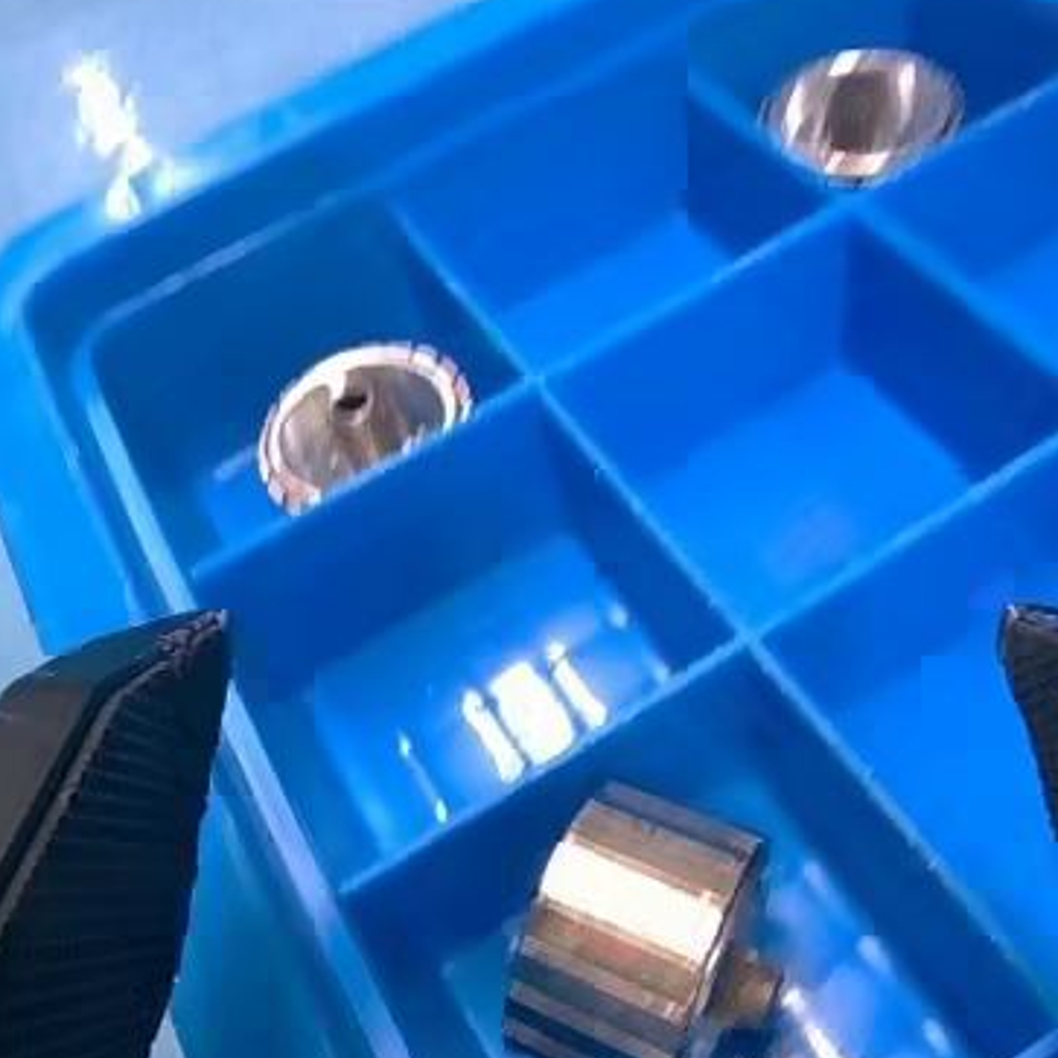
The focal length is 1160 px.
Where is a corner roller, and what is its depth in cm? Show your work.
Position in the image: (359, 415)
Edges: (259, 466), (443, 359)
Apparent size = √((443 - 259)² + (466 - 359)²) = 213 px
Actual size ≈ 3.2 cm
Depth = focal length × actual size / apparent size = 1160 × 3.2 / 213 = 17.4 cm
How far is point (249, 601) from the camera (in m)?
0.157
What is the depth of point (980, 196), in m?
0.181
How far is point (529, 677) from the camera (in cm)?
17.0
